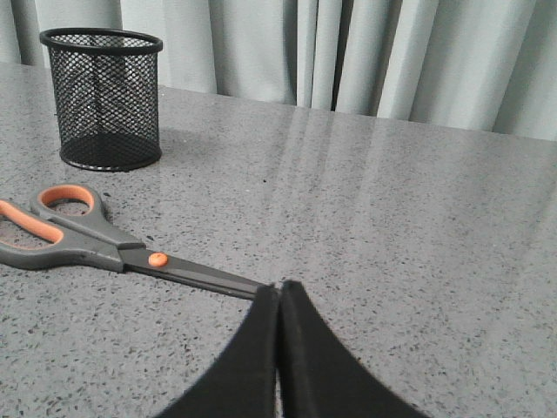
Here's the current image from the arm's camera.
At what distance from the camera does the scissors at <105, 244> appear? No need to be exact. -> 24 centimeters
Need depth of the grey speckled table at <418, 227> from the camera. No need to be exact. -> 32 centimeters
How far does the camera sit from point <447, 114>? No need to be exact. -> 61 centimeters
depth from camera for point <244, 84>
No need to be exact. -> 63 centimeters
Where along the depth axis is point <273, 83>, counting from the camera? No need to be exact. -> 63 centimeters
